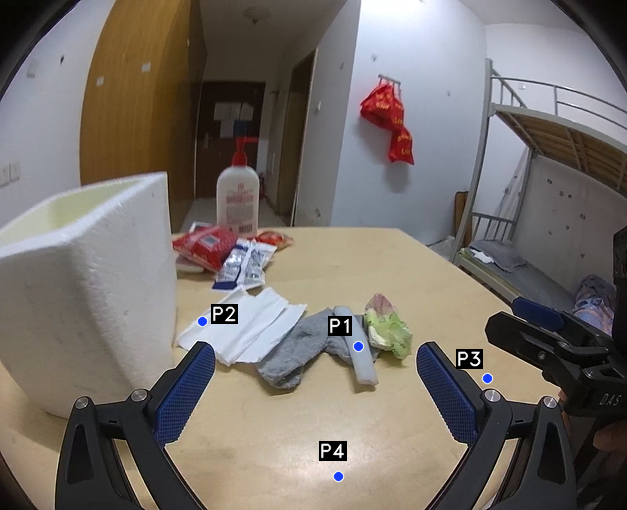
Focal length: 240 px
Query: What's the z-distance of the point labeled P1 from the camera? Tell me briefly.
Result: 230 millimetres from the camera.
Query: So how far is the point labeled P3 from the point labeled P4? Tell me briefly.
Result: I get 208 millimetres.
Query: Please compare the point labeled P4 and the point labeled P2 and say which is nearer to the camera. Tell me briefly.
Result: The point labeled P4 is closest.
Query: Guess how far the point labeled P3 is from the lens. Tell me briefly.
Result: 214 millimetres from the camera.
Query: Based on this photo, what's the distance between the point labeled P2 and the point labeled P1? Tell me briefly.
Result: I'd say 172 millimetres.
